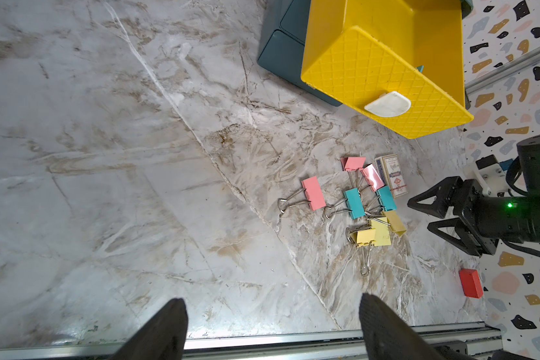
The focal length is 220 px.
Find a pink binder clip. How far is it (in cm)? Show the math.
Position in the image: (369, 172)
Endpoints: (366, 166), (379, 188)
Size in the image = √((379 - 366)² + (188 - 166)²) = 26 px
Physical size ≈ 5.1 cm
Distance = focal length × physical size / size in the image = 220 × 5.1 / 26 = 43.2 cm
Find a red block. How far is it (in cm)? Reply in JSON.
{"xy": [469, 275], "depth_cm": 54.2}
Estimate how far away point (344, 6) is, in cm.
16.6
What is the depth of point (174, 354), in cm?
8.4
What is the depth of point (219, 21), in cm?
35.2
